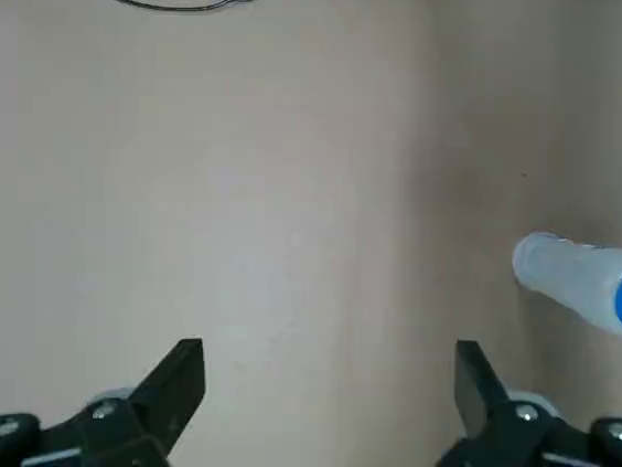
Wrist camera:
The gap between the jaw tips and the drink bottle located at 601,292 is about 0.378 m.
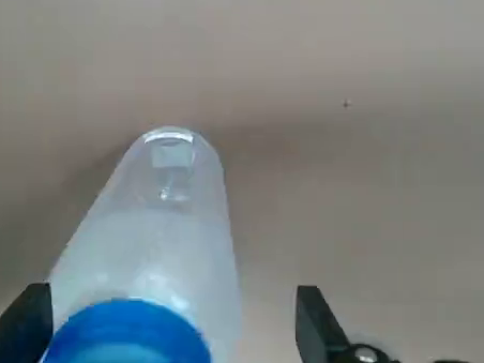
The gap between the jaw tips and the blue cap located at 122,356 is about 0.033 m.
